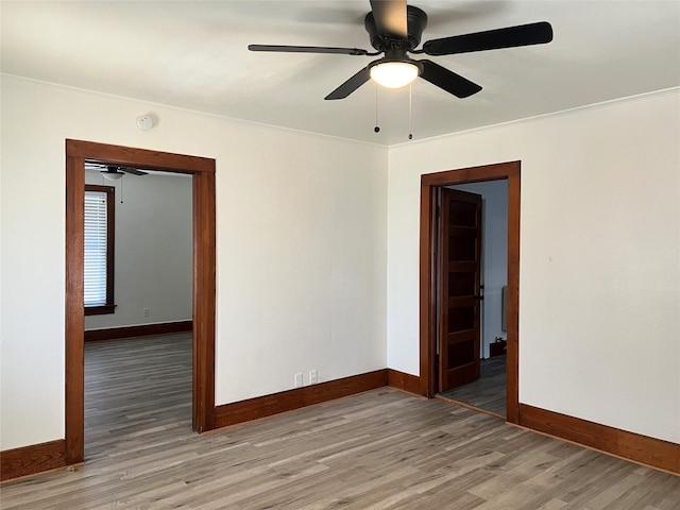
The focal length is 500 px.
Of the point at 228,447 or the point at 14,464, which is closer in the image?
the point at 14,464

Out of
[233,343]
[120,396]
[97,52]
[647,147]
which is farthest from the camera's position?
[120,396]

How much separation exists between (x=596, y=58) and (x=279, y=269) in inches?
111

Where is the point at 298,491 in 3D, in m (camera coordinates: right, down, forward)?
(-0.25, 1.42, 3.03)

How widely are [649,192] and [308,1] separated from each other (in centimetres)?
265

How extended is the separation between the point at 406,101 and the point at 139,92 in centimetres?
185

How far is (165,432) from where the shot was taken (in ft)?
13.0

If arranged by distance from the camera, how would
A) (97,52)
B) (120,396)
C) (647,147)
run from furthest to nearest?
1. (120,396)
2. (647,147)
3. (97,52)

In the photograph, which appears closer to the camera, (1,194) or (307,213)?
(1,194)

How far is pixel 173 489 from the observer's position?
3041 mm

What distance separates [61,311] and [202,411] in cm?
131

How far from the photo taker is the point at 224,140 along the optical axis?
4082 mm

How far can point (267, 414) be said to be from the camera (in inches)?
170

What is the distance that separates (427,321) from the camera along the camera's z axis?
493cm

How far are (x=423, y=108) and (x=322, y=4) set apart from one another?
1747mm

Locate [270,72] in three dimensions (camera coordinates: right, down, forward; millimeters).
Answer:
(-415, -1088, 3004)

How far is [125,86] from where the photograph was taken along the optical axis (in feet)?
10.8

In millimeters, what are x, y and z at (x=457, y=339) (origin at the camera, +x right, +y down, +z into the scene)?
(1218, 876, 5219)

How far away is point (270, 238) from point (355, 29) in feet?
7.47

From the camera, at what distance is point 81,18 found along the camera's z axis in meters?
2.31

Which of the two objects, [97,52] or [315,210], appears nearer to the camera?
[97,52]

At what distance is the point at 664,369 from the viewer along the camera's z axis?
334 cm

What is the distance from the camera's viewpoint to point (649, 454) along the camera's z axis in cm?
339
